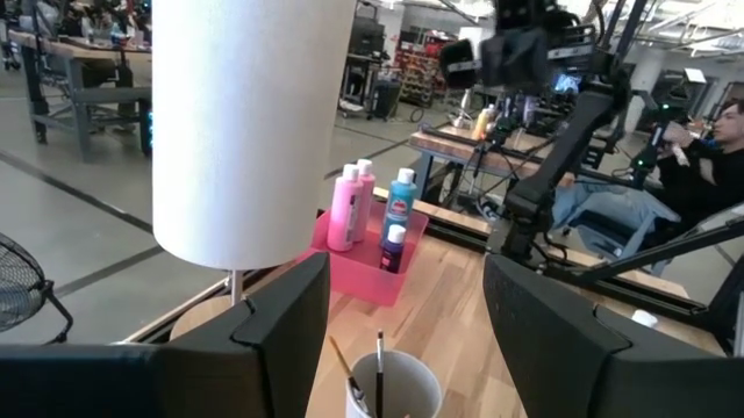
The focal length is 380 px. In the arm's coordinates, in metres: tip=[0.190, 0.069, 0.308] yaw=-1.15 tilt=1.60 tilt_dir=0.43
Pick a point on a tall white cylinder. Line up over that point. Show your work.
Tall white cylinder: at (249, 57)
Spot straight below the gripper: below the image
Offset right in the image ≈ -0.112 m
Offset up in the image ≈ 0.186 m
Image right, in the arm's axes = (cos(yaw), sin(yaw)) = (cos(-1.15), sin(-1.15)) = (0.408, -0.913)
Image up, in the arm's axes = (-sin(yaw), cos(yaw)) = (0.913, 0.408)
Move = offset right * image right + offset up * image up = -0.112 * (0.408, -0.913) + 0.186 * (0.913, 0.408) = (0.124, 0.178) m
New position = tip + move = (0.190, 0.069) + (0.124, 0.178) = (0.314, 0.247) m
Distance to move = sqrt(0.124^2 + 0.178^2) = 0.217 m
Lined up to begin with (within 0.02 m)? 0.217 >= 0.02, so no
